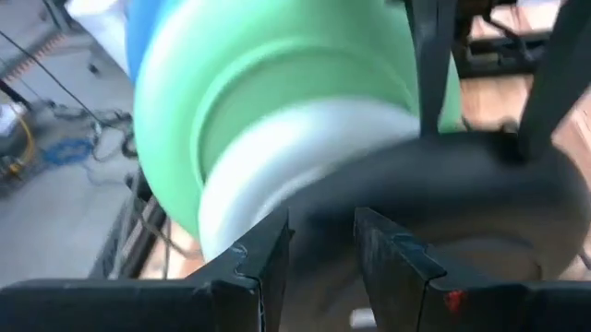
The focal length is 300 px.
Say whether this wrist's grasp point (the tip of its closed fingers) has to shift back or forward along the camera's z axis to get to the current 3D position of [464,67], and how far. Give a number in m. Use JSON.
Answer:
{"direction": "forward", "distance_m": 0.302}

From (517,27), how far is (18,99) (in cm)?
303.9

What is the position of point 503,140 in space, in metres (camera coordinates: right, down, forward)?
(0.078, -0.011, 0.113)

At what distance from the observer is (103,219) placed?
1.53 metres

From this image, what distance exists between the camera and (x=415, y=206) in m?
0.11

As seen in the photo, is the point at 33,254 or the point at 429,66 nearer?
the point at 429,66

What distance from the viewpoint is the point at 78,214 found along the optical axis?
5.259 feet

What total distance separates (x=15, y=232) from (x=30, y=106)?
1122mm

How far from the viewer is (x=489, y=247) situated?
0.399 ft

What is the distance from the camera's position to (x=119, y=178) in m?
1.69

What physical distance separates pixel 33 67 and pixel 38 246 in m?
2.44

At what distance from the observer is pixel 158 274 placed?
34.9 cm

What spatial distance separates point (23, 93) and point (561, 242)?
3512 millimetres

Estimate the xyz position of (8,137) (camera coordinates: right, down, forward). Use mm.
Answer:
(-1964, -211, 2010)

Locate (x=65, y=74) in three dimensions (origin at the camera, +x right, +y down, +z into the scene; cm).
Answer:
(-220.3, -89.6, 279.6)

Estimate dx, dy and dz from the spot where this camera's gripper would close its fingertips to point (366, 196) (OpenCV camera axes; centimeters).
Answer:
(1.5, -0.9, 0.3)

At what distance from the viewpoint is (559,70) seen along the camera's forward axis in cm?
9.6

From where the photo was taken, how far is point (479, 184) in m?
0.11

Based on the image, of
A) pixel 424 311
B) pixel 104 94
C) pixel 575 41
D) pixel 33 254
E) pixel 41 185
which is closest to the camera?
pixel 424 311

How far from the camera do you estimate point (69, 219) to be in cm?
159.0

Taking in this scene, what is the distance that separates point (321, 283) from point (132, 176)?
1.293ft

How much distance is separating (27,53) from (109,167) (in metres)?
2.39

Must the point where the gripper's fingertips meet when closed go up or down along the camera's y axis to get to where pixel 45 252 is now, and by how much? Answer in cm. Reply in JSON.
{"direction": "down", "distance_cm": 40.3}

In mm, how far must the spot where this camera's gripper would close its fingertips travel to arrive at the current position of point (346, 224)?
10

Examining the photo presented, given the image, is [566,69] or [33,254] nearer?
[566,69]

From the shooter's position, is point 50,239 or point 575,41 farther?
point 50,239

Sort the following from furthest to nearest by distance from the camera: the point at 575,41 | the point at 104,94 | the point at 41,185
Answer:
1. the point at 104,94
2. the point at 41,185
3. the point at 575,41
